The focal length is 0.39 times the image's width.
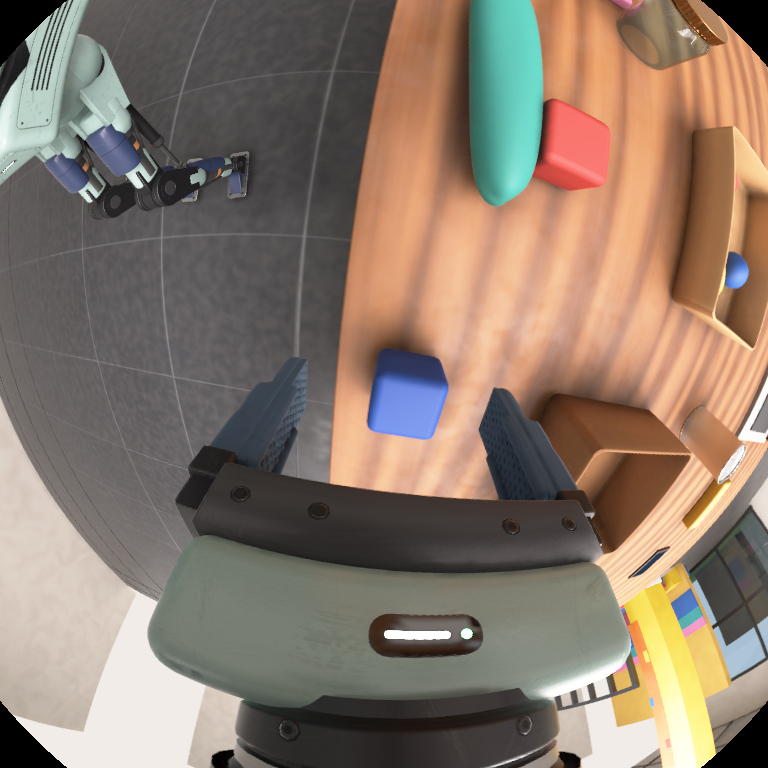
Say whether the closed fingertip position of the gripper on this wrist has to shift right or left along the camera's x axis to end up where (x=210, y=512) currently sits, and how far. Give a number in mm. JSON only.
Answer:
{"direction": "left", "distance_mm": 43}

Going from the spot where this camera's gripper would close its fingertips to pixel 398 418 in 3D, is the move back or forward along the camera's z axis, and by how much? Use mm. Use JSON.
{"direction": "forward", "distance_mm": 49}

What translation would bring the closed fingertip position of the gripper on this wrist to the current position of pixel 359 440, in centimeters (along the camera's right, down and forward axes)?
(-3.0, 4.6, 12.2)

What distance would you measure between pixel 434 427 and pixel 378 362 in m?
0.06

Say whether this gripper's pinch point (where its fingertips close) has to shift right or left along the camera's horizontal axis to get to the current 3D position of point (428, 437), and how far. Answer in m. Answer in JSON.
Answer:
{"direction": "right", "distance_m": 0.024}

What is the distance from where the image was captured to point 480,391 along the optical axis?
247mm

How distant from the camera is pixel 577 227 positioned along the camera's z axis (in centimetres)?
17.7

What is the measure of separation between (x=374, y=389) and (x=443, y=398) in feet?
0.15

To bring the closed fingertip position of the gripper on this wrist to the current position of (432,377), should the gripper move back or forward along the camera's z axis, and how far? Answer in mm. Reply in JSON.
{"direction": "forward", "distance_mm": 41}

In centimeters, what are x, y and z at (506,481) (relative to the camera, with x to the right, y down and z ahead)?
(5.2, 4.1, 11.6)

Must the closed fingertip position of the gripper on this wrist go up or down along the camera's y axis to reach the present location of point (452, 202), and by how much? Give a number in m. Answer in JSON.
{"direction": "up", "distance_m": 0.132}

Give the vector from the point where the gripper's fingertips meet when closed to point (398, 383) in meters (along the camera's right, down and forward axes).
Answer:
(0.002, -0.007, 0.037)

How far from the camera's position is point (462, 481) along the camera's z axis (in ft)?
0.98

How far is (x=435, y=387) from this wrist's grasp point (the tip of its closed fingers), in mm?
46

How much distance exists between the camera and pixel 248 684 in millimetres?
25

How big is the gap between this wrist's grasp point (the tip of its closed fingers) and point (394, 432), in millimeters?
61

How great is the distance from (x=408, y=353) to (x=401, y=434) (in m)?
0.06

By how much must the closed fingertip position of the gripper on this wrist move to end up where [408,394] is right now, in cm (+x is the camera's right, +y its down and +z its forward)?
(0.8, 0.0, 4.0)

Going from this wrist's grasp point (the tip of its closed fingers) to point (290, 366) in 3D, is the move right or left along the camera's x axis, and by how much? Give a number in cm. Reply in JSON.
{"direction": "left", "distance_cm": 5.0}

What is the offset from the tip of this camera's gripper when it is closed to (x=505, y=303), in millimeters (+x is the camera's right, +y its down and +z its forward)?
(85, -68, 57)
